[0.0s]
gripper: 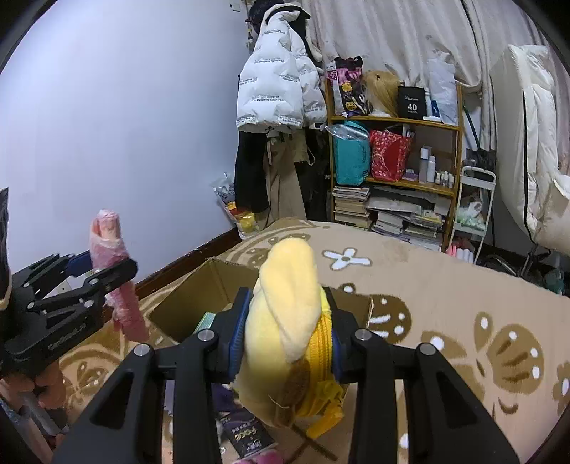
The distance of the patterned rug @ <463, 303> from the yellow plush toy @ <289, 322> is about 42.3 cm.
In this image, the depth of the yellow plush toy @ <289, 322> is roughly 8.3 cm.
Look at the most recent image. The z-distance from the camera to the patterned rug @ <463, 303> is 30.5 cm.
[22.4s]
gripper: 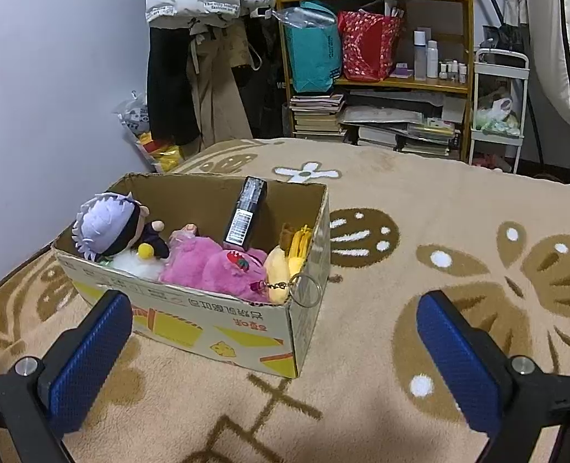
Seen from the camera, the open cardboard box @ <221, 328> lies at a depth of 25.6 cm.
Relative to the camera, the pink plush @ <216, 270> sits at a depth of 25.2 cm.
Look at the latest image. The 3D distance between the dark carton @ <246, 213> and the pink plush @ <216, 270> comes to 6.4 cm.
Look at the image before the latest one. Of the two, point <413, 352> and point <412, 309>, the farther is point <412, 309>.
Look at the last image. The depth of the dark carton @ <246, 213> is 29.2 cm.
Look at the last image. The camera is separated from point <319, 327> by 32.4 cm.
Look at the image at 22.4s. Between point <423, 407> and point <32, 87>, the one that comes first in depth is point <423, 407>.
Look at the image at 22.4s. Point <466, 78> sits 97.3 cm from the camera.
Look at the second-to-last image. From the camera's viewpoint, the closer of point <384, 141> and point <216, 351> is point <216, 351>.
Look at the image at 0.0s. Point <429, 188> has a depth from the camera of 91.0 cm.
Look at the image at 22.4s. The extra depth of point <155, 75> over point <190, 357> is 76.7 cm.
